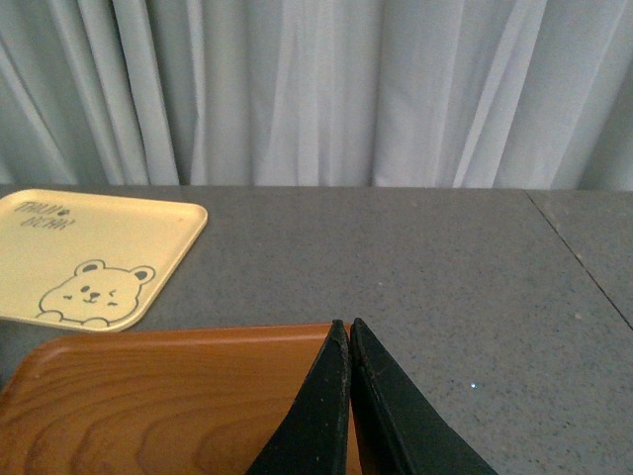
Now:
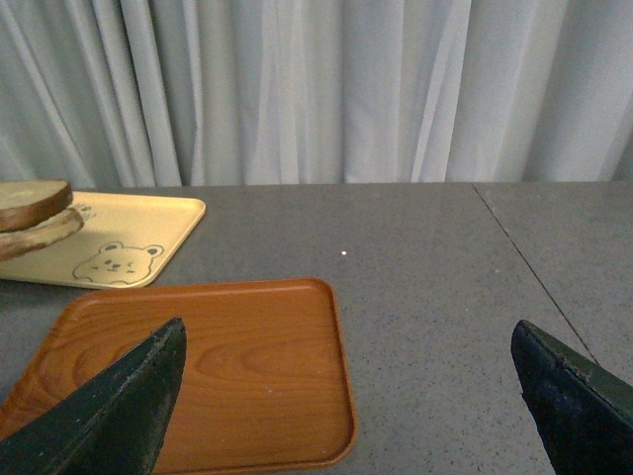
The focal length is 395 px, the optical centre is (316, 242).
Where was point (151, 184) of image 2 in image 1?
[143, 181]
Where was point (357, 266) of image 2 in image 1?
[399, 304]
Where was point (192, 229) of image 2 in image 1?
[191, 244]
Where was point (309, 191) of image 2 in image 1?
[331, 196]
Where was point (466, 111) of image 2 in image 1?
[529, 105]
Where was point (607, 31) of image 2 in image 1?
out of view
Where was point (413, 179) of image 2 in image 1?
[456, 184]
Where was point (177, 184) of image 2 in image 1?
[174, 182]
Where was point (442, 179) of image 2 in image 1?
[490, 184]
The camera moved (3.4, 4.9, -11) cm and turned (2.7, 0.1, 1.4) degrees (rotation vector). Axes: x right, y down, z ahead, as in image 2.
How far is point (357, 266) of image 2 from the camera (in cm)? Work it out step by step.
Same point in image 1: (399, 304)
Lens distortion: small
With the camera's turn undone = (399, 304) rotated by (-2.7, -0.1, -1.4) degrees = (401, 321)
Parallax in y = 321 - 266 = 55 px
Pixels from centre = 321 - 242 = 79 px
Depth = (focal length * move down - pixels from centre * move ahead) / parallax = (395 * 4.9 - 79 * (-11)) / 55 = (1935.5 - (-869)) / 55 = 2804.5 / 55 = 51.0 cm
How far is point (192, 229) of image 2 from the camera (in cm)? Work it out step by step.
Same point in image 1: (191, 244)
Lens distortion: small
With the camera's turn undone = (191, 244) rotated by (-2.7, -0.1, -1.4) degrees = (190, 266)
Parallax in y = 266 - 229 = 37 px
Pixels from centre = 266 - 242 = 24 px
Depth = (focal length * move down - pixels from centre * move ahead) / parallax = (395 * 4.9 - 24 * (-11)) / 37 = (1935.5 - (-264)) / 37 = 2199.5 / 37 = 59.4 cm
